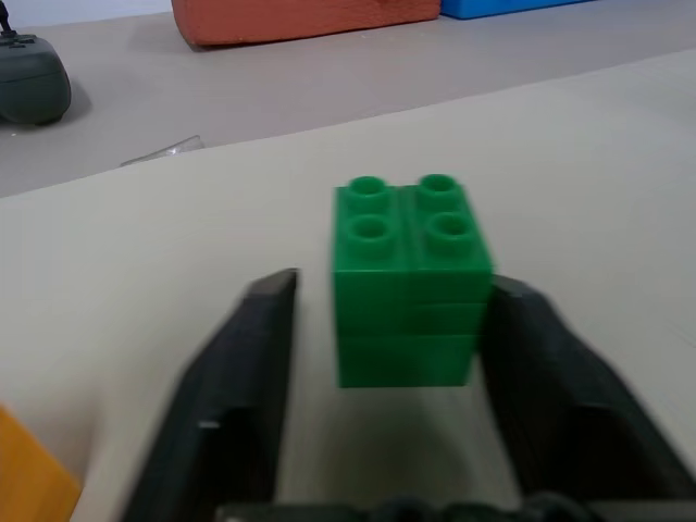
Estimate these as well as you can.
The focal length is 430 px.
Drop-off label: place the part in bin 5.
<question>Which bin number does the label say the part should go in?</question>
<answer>The label says the part should go in bin 5.</answer>
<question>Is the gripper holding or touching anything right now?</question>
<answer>A green toy brick block</answer>
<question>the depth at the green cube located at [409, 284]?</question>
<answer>7.9 cm</answer>
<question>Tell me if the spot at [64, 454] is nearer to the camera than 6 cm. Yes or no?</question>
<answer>No</answer>
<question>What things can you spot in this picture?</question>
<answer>I can see a green studded block, two black gripper fingers, part of a yellow-orange object, a reddish-orange object, a blue object, a dark rounded object and a small clear piece on pale surfaces.</answer>
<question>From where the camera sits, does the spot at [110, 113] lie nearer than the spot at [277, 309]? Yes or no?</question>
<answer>No</answer>
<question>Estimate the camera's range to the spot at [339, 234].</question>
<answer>8.7 cm</answer>
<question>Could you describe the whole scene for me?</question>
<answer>A gripper's two dark fingers reach in from the bottom of the view, over a plain pale surface, with a green studded block between them. A yellow-orange object peeks in at the lower left. Farther back, on a greyish surface, are a reddish-orange object, part of a blue one and a dark rounded item.</answer>
